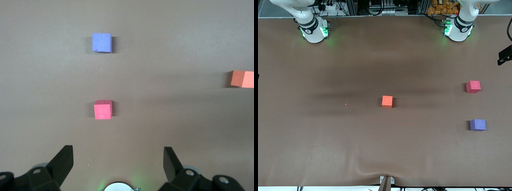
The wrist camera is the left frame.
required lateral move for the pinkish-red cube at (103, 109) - Left
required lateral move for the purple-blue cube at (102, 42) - Left
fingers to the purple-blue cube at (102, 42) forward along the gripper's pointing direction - 0.38 metres
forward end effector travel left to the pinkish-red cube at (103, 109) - 0.41 metres
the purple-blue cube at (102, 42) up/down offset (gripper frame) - 0.21 metres up
